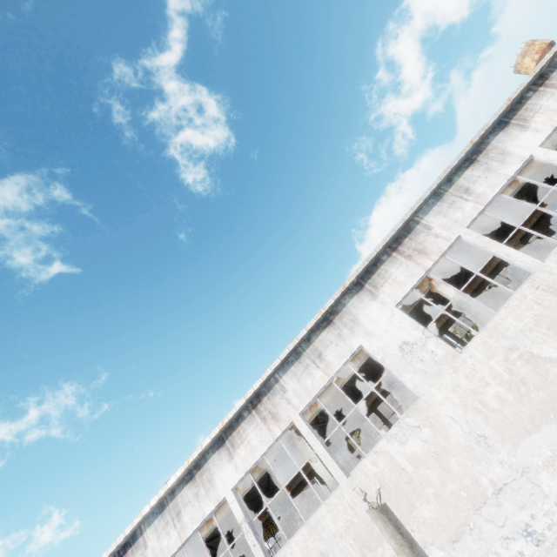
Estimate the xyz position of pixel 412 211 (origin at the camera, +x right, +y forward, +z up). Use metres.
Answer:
(5.58, 11.55, 2.76)

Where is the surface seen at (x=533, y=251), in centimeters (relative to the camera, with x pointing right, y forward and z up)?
(2049, 2234, 213)

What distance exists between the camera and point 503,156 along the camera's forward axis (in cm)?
1114

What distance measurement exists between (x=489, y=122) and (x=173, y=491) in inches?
815

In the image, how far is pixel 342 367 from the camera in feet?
36.5

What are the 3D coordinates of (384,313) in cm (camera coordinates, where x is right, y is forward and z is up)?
(418, 1100, -139)

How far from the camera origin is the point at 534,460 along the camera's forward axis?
773cm

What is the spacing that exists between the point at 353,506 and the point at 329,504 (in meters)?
0.84

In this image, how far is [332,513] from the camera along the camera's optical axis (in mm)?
9391

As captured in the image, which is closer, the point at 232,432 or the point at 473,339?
the point at 473,339

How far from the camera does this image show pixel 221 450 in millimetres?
11977

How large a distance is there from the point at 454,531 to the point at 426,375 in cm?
420

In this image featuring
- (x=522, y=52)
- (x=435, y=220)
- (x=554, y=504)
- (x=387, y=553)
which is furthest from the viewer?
(x=522, y=52)

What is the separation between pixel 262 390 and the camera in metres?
12.1

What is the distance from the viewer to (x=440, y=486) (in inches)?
331

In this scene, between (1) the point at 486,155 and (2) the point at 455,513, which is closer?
(2) the point at 455,513

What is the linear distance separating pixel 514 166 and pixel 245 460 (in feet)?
51.8

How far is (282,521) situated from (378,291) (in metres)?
21.7

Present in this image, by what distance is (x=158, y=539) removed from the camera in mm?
11789

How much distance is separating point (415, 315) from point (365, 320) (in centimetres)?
1475

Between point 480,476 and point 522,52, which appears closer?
point 480,476

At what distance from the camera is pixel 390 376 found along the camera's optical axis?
2372 centimetres

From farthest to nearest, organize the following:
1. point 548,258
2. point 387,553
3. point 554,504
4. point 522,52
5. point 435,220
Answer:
1. point 522,52
2. point 435,220
3. point 548,258
4. point 387,553
5. point 554,504
